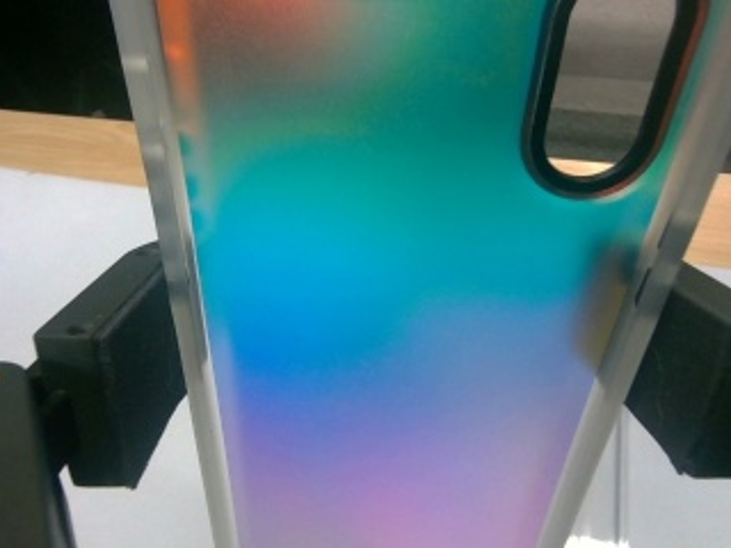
Relative to the camera, the surface at (51, 304) sits at a depth of 33 centimetres.
Relative to the camera, the surface at (85, 208) sits at a depth of 39 centimetres.
Relative to the camera, the surface at (725, 256) sits at a depth of 31 centimetres.
Relative to the camera, the surface at (707, 453) sits at a depth of 8 centimetres.
Relative to the camera, the surface at (611, 469) sits at a depth of 22 centimetres.
Relative to the camera, the surface at (17, 28) sits at a depth of 120 centimetres.
